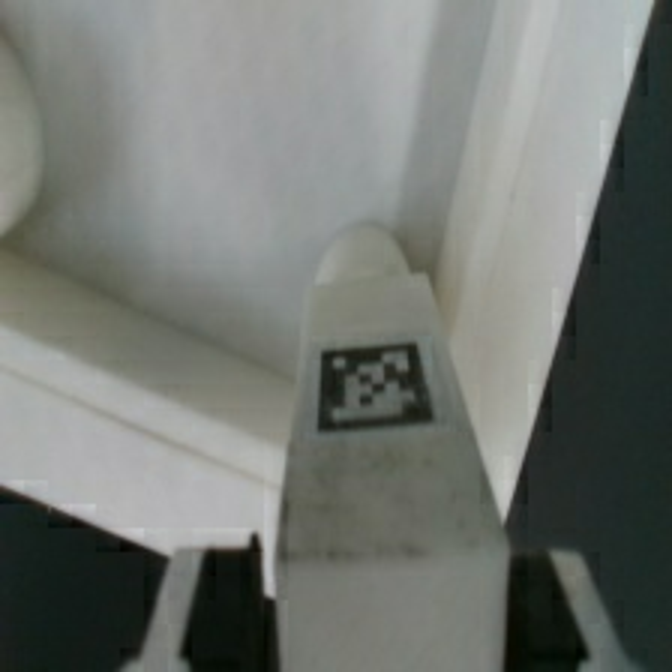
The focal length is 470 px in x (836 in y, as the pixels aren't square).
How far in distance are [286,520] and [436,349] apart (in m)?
0.042

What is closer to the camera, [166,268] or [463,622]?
[463,622]

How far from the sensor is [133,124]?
141mm

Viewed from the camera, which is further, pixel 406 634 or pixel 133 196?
pixel 133 196

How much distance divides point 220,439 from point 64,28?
80mm

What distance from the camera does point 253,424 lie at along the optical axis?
13.5cm

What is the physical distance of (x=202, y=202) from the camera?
145 millimetres

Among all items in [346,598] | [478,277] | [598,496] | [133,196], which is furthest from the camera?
[598,496]

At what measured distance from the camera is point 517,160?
11.6 centimetres

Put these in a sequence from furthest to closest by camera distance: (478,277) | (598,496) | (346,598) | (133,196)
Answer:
(598,496), (133,196), (478,277), (346,598)

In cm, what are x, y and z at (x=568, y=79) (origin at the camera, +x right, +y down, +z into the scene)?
(5.4, -3.3, 11.2)

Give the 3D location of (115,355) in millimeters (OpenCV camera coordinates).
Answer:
(-64, 4, 134)

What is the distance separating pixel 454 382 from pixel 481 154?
0.164ft

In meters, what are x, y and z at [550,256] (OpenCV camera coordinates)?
(0.053, -0.011, 0.121)

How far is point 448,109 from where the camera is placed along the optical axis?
5.49 inches

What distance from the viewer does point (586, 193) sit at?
0.117 m

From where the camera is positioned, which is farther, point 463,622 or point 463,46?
point 463,46

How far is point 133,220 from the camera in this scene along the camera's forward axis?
146mm

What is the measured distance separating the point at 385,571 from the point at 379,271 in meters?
0.072

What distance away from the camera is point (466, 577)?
0.198 ft

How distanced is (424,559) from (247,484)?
0.083 meters

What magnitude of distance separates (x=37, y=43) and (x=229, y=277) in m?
0.065

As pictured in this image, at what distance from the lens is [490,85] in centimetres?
12.3
